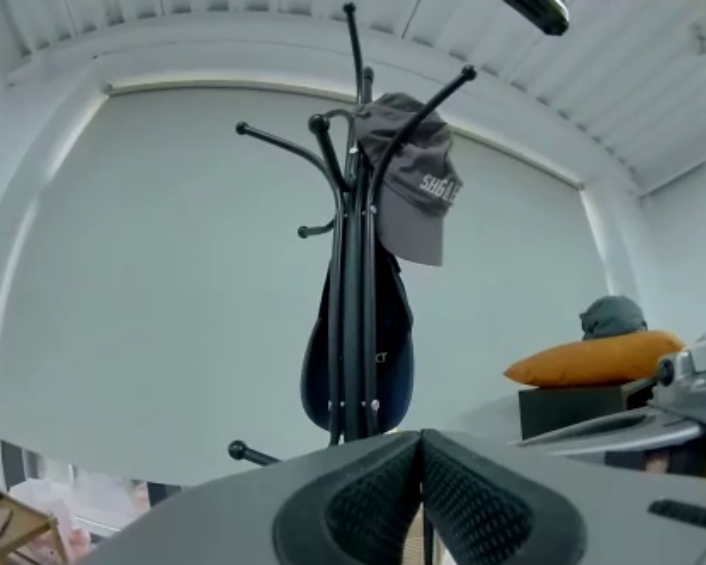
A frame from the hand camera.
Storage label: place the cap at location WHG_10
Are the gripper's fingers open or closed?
Closed, with the tips together
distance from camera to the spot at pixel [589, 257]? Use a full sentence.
Relative to the camera, the spot at pixel [589, 257] sits at a depth of 1362mm.
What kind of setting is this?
It is an indoor room with white walls, a ribbed white ceiling and a large pale screen or blind.
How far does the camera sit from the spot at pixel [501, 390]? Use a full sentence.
The camera is separated from the spot at pixel [501, 390] by 915mm.
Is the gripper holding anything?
No, the gripper isn't holding anything.
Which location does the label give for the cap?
WHG_10
